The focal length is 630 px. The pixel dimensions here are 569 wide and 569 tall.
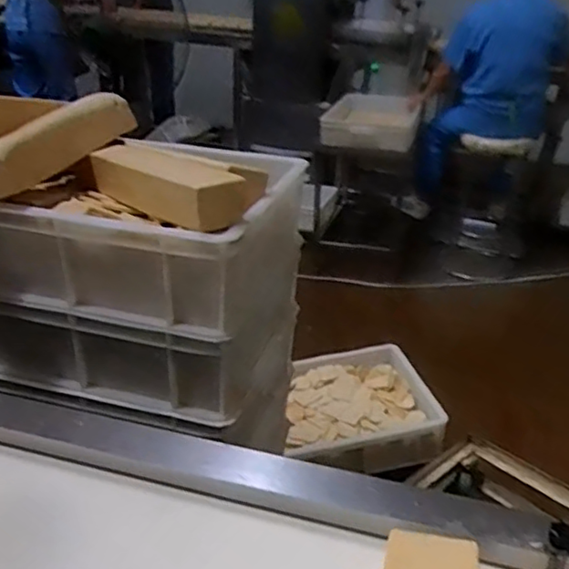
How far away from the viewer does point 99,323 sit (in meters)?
0.88

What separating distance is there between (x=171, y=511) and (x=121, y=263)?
33.3 cm

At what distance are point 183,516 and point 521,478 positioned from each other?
4.123ft

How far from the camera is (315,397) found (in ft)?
5.99

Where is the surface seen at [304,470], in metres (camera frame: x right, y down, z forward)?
(0.022, 0.212, 0.697)

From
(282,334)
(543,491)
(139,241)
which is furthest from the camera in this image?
(543,491)

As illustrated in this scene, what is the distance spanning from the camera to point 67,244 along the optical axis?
83.3 centimetres

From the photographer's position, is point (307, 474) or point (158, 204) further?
point (158, 204)

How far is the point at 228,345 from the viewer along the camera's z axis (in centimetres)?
84.0

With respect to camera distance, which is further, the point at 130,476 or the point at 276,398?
the point at 276,398

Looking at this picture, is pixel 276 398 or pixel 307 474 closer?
pixel 307 474

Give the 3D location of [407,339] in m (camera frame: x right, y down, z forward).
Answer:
(0.556, 0.254, 2.832)

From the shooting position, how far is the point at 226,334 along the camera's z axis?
2.729 feet

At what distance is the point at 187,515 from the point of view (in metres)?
0.67

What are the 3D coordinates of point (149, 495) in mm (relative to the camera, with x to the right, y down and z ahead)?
(-152, 237, 684)

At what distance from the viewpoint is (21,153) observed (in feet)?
2.76

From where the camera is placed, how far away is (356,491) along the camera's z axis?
659mm

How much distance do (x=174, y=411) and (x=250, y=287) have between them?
0.21m

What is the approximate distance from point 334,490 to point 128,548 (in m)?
0.23

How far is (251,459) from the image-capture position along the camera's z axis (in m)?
0.71

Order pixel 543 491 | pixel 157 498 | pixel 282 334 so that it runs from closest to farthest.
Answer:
pixel 157 498
pixel 282 334
pixel 543 491

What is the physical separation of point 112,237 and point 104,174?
162 mm

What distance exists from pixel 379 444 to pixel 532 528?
1.10m
